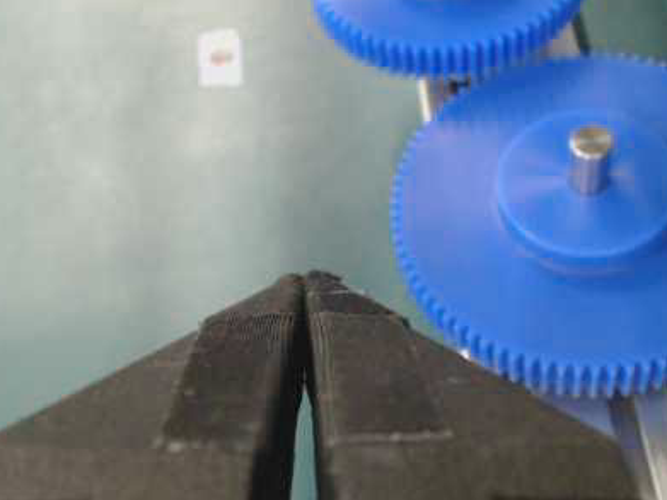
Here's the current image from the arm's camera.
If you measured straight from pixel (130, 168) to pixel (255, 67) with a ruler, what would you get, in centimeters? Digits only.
6.6
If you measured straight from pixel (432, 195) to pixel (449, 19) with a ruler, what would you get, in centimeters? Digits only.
5.8
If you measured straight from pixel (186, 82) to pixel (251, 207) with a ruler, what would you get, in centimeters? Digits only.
7.2
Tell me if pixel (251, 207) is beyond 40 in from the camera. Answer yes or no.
no
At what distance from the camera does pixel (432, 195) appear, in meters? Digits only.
0.344
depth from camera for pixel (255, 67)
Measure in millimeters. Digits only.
451
